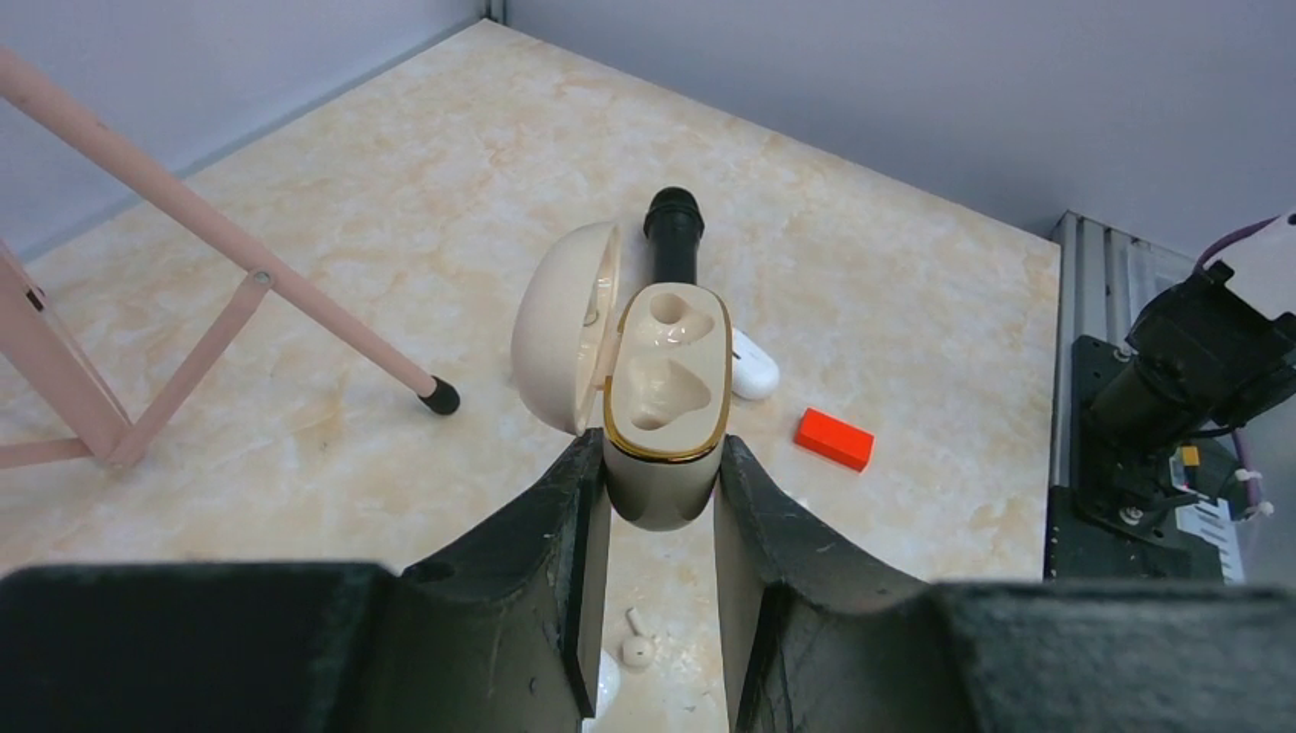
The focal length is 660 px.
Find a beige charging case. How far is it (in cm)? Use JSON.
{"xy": [659, 365], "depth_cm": 12.5}
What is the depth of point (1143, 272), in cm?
66.7
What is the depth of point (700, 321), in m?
0.137
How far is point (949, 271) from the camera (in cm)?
62.1
